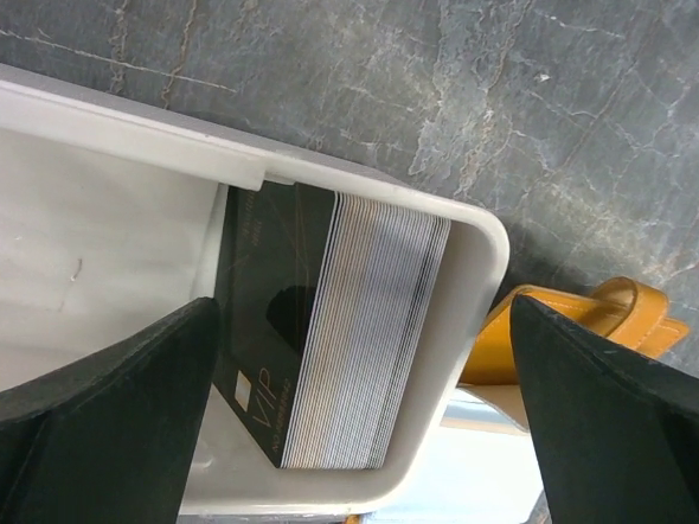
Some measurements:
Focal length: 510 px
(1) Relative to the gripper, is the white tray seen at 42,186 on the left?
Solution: Yes.
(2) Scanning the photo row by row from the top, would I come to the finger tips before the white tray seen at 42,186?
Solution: No.
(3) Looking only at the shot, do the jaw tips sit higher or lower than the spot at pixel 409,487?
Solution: Higher.
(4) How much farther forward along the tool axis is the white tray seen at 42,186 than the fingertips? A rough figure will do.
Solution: Approx. 3 cm.
